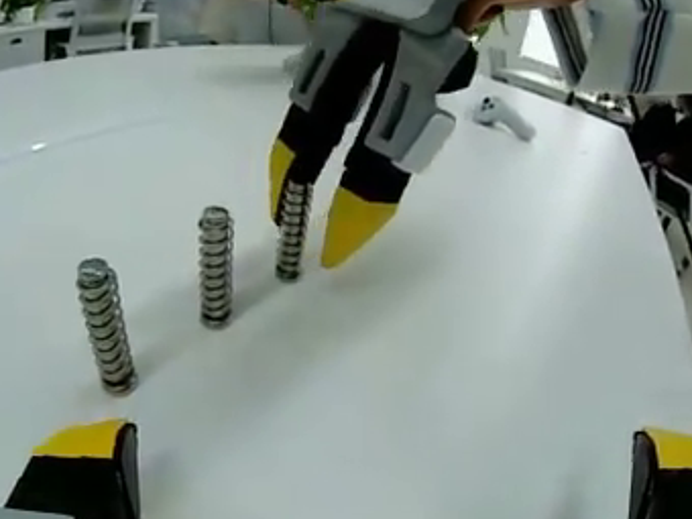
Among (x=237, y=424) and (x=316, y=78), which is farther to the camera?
(x=316, y=78)

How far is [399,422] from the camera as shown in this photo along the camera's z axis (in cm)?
17.1

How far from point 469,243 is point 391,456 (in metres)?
0.20

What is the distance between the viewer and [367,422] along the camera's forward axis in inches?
6.63

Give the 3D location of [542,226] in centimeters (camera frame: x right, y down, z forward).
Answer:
(18.3, -2.9, 37.2)

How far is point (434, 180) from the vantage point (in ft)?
1.40

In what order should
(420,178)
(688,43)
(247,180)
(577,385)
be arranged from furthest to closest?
(420,178) → (247,180) → (577,385) → (688,43)

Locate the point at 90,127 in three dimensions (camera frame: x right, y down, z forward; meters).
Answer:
(-0.293, -0.142, 0.409)

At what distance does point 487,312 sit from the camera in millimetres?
246

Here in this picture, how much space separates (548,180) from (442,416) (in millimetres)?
436

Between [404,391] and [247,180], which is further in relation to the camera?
[247,180]

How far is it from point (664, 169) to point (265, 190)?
2632mm

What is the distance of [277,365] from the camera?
18.8cm

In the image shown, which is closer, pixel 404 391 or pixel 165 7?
pixel 404 391

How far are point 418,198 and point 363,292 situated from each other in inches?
6.32

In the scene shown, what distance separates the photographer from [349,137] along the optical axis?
0.49 m

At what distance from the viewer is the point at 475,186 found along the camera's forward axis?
43.5 cm

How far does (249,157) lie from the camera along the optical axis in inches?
15.51

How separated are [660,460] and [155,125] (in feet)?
1.67

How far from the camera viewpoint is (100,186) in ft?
0.98

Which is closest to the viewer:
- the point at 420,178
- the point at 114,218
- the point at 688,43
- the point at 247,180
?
the point at 688,43

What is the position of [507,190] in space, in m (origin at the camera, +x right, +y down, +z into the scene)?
(0.176, -0.075, 0.443)

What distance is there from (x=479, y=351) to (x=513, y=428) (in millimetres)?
52
